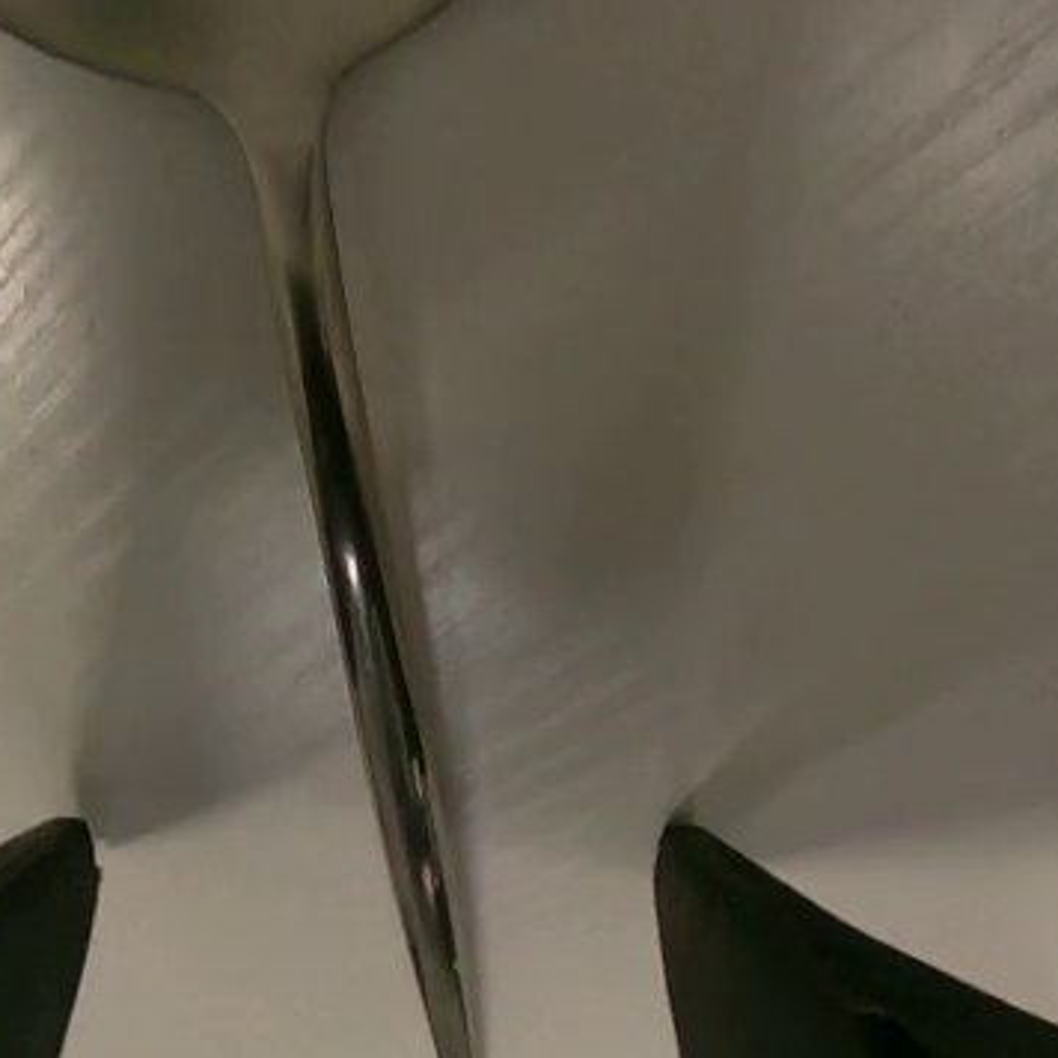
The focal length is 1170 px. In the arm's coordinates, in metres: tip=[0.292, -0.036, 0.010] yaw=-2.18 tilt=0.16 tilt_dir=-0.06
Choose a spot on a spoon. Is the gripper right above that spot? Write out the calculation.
Spoon: at (265, 60)
Spot straight below the gripper: (370, 846)
Error right in the image ≈ -0.005 m
Error up in the image ≈ 0.091 m
Image right, in the arm's axes = (cos(yaw), sin(yaw)) = (cos(-2.18), sin(-2.18)) = (-0.572, -0.820)
Image up, in the arm's axes = (-sin(yaw), cos(yaw)) = (0.820, -0.572)
Move = error right × image right + error up × image up = -0.005 × (-0.572, -0.820) + 0.091 × (0.820, -0.572) = (0.077, -0.048) m
New position = tip + move = (0.292, -0.036) + (0.077, -0.048) = (0.369, -0.084) m
Distance to move = √(0.077² + (-0.048)²) = 0.091 m
Lined up (within 0.02 m)? 0.091 ≥ 0.02, so no
